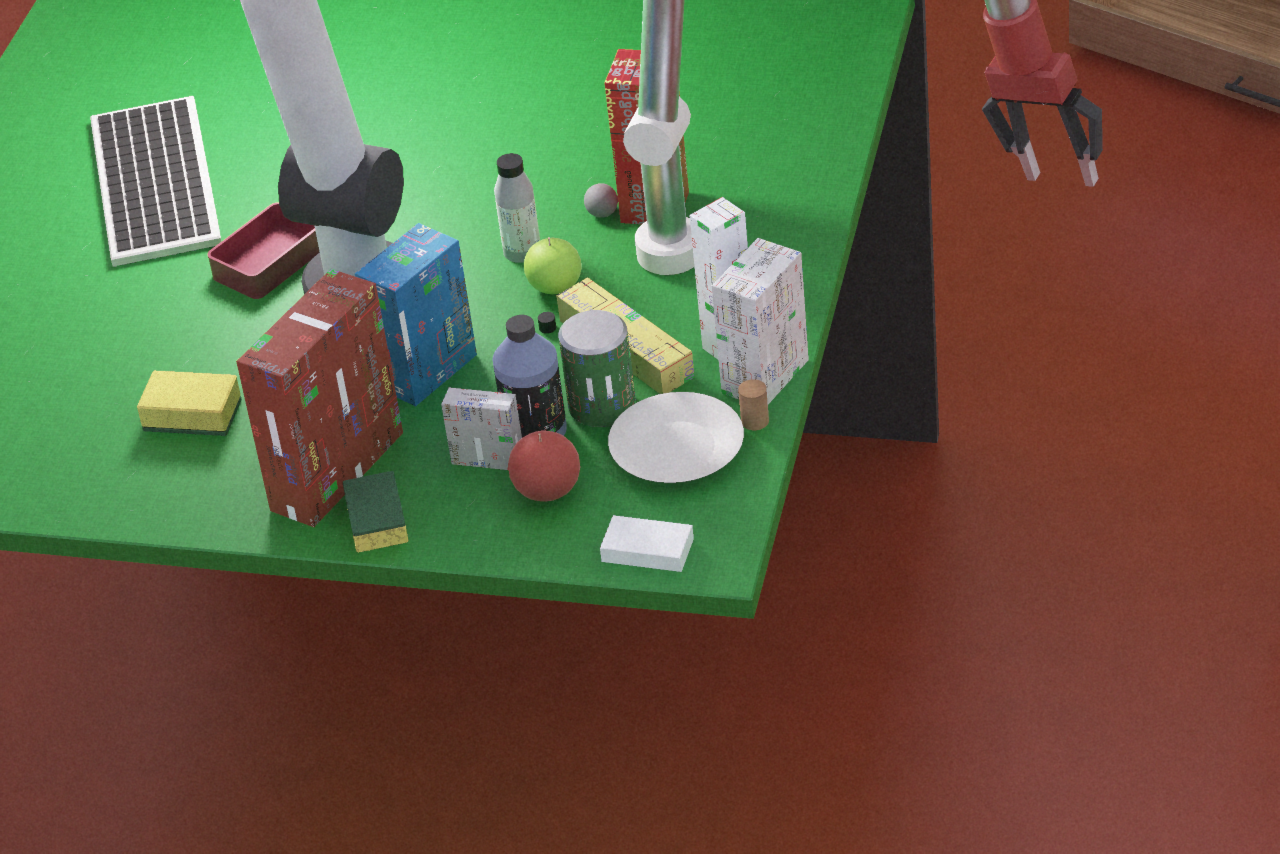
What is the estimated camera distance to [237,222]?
370.9cm

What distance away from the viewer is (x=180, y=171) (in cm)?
377.0

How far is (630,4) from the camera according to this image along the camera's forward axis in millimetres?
3983

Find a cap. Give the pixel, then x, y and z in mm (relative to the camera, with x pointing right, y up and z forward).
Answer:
(547, 322), at (-103, 117, 3492)

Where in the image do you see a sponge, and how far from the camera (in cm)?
(375,511), 326.1 cm

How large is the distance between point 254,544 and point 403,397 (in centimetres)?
26.0

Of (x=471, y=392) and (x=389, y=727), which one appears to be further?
(x=389, y=727)

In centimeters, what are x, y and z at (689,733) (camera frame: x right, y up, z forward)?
(6.5, -40.1, 408.2)

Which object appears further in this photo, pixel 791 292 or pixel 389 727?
pixel 389 727

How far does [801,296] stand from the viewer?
11.031ft

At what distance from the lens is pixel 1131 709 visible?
13.272 feet

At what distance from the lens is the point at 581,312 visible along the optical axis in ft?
10.99

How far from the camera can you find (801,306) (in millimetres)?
3370

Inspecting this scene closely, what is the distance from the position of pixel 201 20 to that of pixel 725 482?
1.16 metres

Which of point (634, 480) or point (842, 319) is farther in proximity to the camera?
point (842, 319)

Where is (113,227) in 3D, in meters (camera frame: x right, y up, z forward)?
(-0.624, 0.236, 3.700)

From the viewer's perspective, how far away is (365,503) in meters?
3.27

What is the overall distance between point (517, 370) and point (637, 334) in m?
0.19

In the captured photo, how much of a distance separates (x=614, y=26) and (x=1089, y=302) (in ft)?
3.46
